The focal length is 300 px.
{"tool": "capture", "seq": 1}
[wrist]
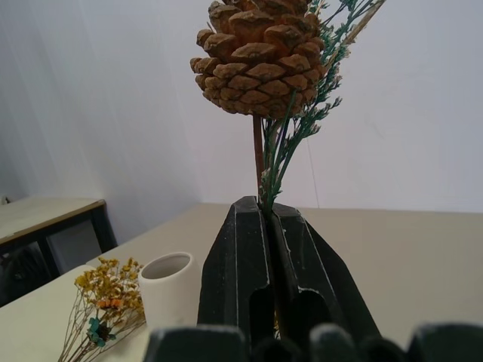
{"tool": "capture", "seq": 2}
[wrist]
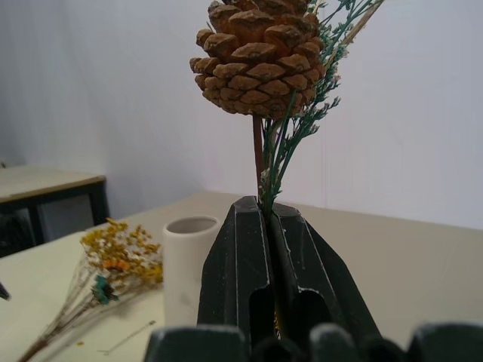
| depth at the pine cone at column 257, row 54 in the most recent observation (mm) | 83 |
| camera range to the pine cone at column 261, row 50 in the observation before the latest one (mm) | 81 |
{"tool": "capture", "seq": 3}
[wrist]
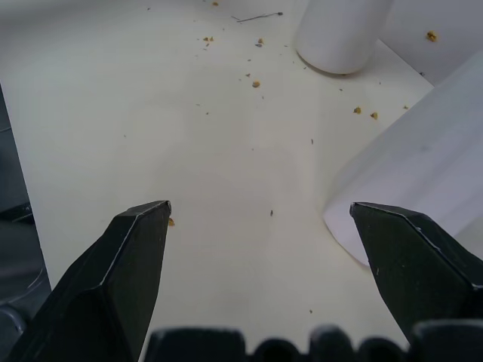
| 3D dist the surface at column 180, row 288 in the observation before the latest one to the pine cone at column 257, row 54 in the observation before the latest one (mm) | 237 |
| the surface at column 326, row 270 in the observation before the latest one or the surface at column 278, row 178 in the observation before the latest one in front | surface at column 326, row 270 in the observation before the latest one |
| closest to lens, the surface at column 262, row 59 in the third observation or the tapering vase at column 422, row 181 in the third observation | tapering vase at column 422, row 181 in the third observation |
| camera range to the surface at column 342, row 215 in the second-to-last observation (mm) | 664 |
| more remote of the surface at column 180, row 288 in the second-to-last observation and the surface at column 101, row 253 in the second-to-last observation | surface at column 101, row 253 in the second-to-last observation |
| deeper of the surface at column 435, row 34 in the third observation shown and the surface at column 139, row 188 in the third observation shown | surface at column 435, row 34 in the third observation shown |
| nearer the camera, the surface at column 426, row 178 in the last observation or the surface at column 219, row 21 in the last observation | surface at column 426, row 178 in the last observation |
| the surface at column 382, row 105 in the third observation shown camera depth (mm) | 314 |
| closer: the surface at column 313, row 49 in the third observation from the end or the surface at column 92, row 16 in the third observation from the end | surface at column 313, row 49 in the third observation from the end |
